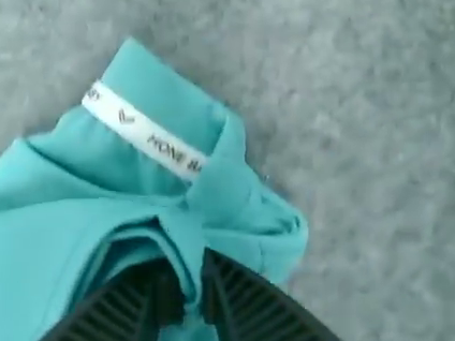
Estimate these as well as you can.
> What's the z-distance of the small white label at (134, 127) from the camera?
Along the camera's viewing axis, the small white label at (134, 127) is 152 mm out.
